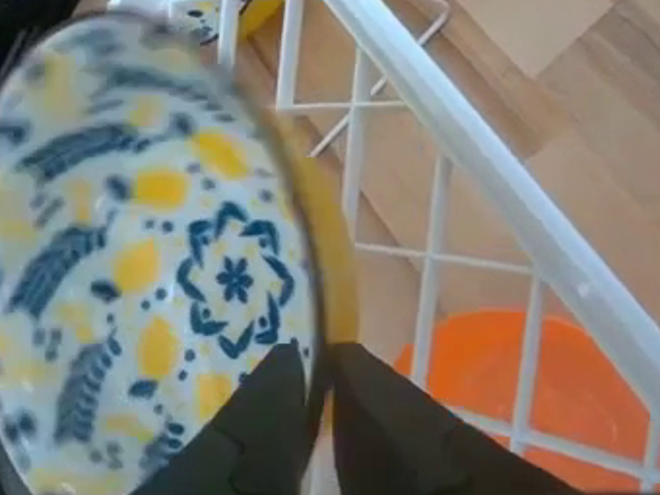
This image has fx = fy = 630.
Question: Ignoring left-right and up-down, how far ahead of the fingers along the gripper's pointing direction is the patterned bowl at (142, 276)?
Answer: 4.2 cm

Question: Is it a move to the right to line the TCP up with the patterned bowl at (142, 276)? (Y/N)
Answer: N

